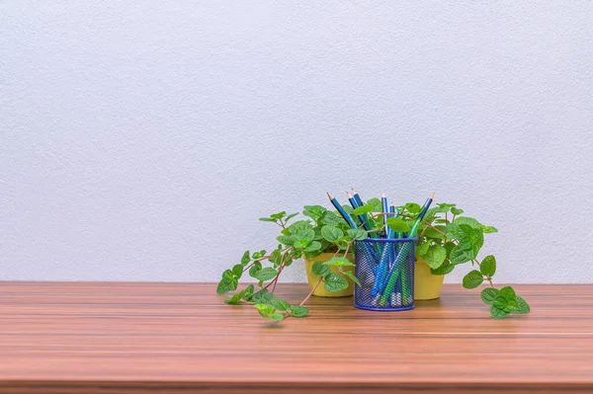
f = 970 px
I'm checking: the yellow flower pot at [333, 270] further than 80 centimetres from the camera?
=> yep
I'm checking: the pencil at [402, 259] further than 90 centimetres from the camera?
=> yep
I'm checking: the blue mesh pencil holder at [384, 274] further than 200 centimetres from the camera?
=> nope
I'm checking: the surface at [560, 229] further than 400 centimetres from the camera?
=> nope
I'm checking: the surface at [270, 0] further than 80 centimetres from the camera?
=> yep
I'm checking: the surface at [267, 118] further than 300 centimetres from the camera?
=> nope
